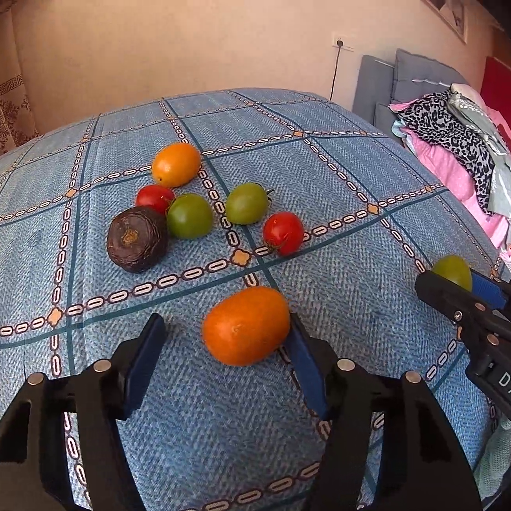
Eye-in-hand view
Against the orange fruit at [249, 323], in depth from the camera, the green tomato at [190, 219] is farther.
To place the dark brown fruit at [138, 233] at the orange fruit at [249, 323], the robot would have to move it horizontally to the right in the image.
The answer for where the dark brown fruit at [138, 233] is vertically in the image relative to the orange fruit at [249, 323] is up.
In image terms, the vertical direction the green tomato at [190, 219] must move to reach the orange fruit at [249, 323] is down.
toward the orange fruit at [249, 323], the camera-relative depth direction for the dark brown fruit at [138, 233]: closer
